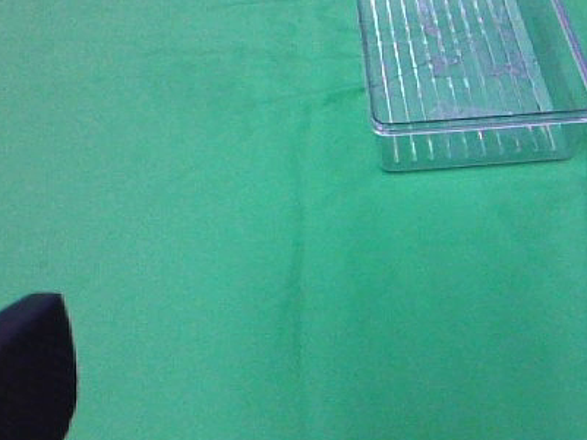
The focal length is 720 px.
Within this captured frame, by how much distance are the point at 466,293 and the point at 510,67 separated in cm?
17.8

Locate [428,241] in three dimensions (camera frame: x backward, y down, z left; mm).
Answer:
(-412, 13, -77)

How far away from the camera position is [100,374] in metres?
0.387

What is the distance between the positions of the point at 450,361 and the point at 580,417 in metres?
0.066

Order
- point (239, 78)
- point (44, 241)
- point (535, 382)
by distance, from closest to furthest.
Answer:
point (535, 382)
point (44, 241)
point (239, 78)

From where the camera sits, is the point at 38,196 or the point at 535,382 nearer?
the point at 535,382

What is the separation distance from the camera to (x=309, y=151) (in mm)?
456

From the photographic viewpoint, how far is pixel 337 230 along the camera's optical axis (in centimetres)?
42.2

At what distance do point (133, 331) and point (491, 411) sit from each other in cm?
18.8

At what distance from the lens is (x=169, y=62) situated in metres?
0.512

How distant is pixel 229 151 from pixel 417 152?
120 mm

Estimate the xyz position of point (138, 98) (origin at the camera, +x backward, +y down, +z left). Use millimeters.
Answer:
(-494, -82, 104)

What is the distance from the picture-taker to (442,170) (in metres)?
0.439

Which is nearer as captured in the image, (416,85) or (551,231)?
(551,231)

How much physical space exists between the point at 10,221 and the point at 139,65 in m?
0.140

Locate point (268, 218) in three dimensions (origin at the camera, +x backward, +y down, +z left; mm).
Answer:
(-431, -1, 15)

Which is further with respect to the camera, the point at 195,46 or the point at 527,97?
the point at 195,46

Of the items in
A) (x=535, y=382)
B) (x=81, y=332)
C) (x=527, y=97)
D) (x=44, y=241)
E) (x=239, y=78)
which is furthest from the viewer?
(x=239, y=78)

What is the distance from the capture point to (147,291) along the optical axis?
0.411 m

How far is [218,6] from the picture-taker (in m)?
0.541

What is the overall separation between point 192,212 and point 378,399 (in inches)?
6.13

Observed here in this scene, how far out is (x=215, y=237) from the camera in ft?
1.399

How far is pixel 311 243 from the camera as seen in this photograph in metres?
0.419
